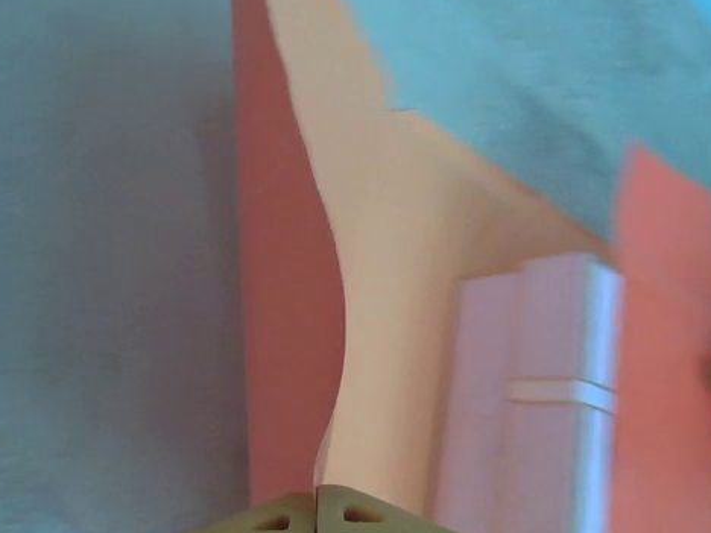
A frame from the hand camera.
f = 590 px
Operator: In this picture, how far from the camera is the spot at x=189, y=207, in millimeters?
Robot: About 208mm.
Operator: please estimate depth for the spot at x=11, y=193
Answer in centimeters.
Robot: About 17.0cm.
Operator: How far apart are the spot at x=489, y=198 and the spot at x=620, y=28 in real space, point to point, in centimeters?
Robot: About 22.7cm.
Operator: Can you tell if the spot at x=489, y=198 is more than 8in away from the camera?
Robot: Yes.
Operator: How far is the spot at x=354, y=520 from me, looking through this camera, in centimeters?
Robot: About 8.0cm.
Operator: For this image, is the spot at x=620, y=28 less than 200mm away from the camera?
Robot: No.
